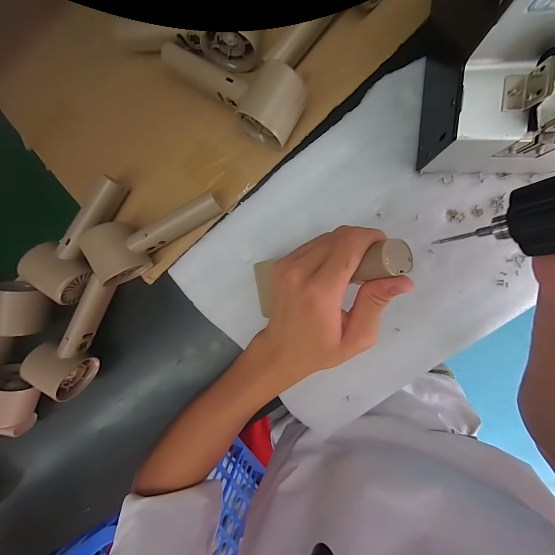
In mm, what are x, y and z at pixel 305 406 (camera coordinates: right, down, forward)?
(34, 153, 305)

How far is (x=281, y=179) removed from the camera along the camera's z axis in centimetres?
29.3

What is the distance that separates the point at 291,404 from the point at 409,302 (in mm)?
179

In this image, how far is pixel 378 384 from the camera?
0.29 m

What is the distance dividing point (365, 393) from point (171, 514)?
217 millimetres

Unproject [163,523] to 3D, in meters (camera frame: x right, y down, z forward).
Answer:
(-0.096, 0.208, 0.218)

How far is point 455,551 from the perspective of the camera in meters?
0.18

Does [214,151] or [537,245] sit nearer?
[537,245]

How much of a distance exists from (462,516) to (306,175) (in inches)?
13.13

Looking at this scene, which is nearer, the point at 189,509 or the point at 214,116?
the point at 189,509

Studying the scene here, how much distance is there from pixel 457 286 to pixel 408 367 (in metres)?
0.10

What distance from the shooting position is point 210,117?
0.30 meters

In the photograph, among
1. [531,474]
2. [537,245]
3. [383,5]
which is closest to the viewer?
[537,245]

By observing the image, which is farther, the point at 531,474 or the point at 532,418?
the point at 531,474

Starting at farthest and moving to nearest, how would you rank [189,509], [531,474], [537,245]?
1. [531,474]
2. [189,509]
3. [537,245]

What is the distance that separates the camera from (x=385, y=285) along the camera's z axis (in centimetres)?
16.4

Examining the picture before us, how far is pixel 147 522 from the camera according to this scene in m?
0.22

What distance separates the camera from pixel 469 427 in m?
0.38

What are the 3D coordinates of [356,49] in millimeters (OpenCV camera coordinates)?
(84, -242, 274)

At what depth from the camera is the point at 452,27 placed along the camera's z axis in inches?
10.03

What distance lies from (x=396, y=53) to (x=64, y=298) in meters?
0.45

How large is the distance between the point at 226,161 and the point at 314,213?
121 millimetres

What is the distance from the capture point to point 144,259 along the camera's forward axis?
302mm
